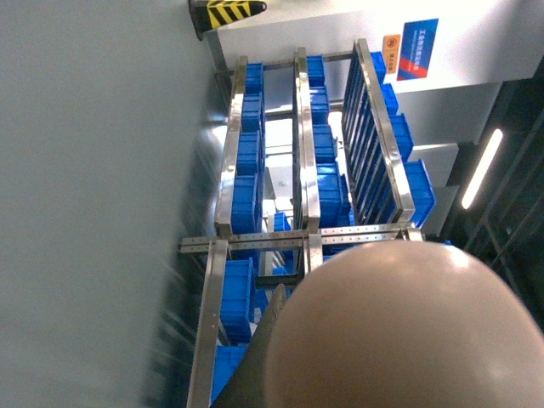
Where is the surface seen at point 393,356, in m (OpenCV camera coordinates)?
(0.023, 0.030, 0.070)

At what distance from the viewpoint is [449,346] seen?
70mm

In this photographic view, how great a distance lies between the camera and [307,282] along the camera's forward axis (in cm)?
9.4

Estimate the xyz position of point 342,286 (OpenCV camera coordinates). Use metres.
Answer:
(0.016, 0.018, 0.084)

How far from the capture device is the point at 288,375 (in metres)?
0.078

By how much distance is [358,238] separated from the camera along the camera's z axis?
6.897ft

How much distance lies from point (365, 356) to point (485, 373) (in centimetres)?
2.4

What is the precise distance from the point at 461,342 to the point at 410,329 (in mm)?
10

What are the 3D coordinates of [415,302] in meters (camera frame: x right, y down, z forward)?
(0.030, 0.020, 0.076)

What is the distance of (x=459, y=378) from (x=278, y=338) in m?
0.041

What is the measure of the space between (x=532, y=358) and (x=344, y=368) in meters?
0.037

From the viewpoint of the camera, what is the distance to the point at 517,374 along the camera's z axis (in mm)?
66

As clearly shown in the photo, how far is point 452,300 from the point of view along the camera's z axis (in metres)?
0.075

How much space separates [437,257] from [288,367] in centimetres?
4.4

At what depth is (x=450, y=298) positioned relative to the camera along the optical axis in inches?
2.94

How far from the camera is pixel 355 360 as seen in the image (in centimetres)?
7.2

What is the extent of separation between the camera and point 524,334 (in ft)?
0.236
